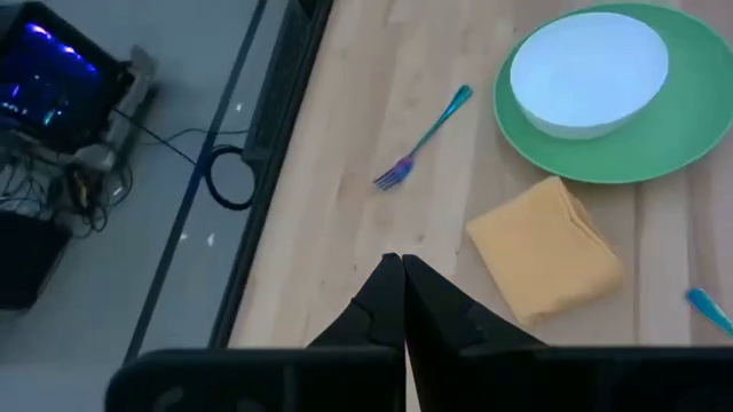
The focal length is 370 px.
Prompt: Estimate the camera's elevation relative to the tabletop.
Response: Roughly 46.4 centimetres.

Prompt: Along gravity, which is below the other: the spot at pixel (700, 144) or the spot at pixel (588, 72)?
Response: The spot at pixel (700, 144).

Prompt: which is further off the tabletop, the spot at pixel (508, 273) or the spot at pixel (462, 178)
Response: The spot at pixel (508, 273).

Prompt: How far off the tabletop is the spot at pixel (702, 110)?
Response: Roughly 2.0 centimetres.

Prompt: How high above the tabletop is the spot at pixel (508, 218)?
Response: Roughly 3.8 centimetres.

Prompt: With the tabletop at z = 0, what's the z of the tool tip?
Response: Roughly 35.7 centimetres.

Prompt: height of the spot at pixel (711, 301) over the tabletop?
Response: Roughly 0.0 centimetres.

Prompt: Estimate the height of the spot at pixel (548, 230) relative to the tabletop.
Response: Roughly 4.9 centimetres.

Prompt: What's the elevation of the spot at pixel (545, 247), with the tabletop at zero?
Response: Roughly 4.8 centimetres.

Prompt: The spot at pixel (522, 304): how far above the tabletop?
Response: Roughly 4.2 centimetres.

